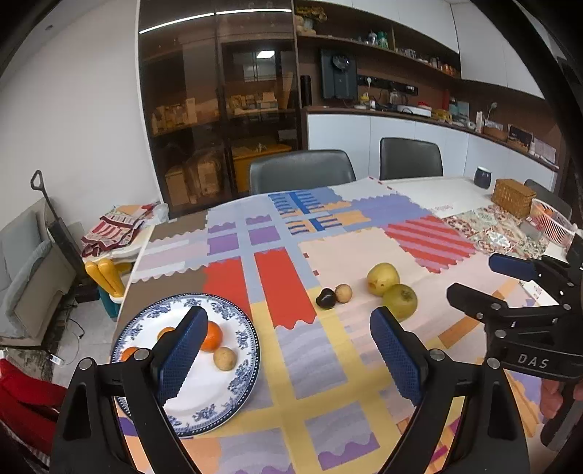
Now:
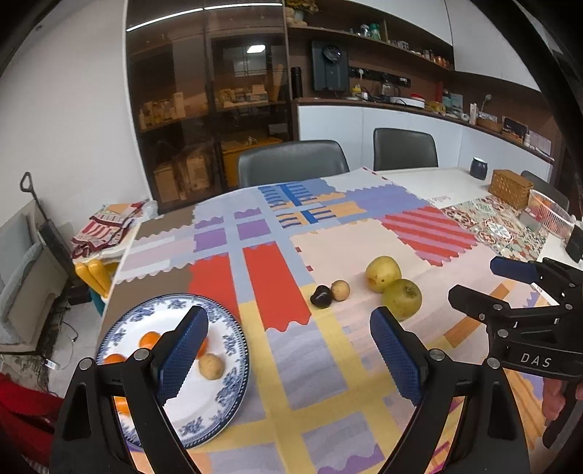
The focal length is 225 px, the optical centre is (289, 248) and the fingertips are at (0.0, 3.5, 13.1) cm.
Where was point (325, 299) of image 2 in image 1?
[329, 301]
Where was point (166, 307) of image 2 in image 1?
[182, 306]
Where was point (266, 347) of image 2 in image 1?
[274, 342]
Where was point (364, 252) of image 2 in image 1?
[367, 259]
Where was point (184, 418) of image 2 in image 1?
[198, 405]
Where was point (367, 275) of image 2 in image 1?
[368, 280]
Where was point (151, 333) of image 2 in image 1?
[167, 328]
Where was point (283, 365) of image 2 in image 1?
[289, 359]
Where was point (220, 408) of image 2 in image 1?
[232, 395]
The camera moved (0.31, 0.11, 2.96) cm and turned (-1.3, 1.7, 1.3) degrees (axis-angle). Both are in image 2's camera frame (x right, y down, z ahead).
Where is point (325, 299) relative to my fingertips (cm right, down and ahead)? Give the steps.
Same point in image 1: (329, 301)
Lens distortion: small
With the camera's turn undone = (329, 301) rotated by (1.3, -1.7, -1.3) degrees = (323, 295)
Disparity in y = 295 - 299 = -4 px, too small to triangulate
Depth ≈ 26.8 cm
Right of the camera ≈ 4.4 cm
Down from the camera ≈ 6.3 cm
Offset = (right, down, depth) - fingertips = (4.4, 6.3, 26.8) - (0.0, 3.5, 13.1) = (4.4, 2.8, 13.7) cm
Between the fingers? no
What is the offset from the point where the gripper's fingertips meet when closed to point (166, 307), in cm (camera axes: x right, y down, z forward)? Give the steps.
Same point in image 1: (182, 306)
Lens distortion: too large to triangulate
Depth ≈ 27.4 cm
Right of the camera ≈ -17.3 cm
Down from the camera ≈ 8.4 cm
Offset = (right, down, depth) - fingertips = (-17.3, 8.4, 27.4) - (0.0, 3.5, 13.1) = (-17.3, 4.9, 14.3) cm
Between the fingers? no
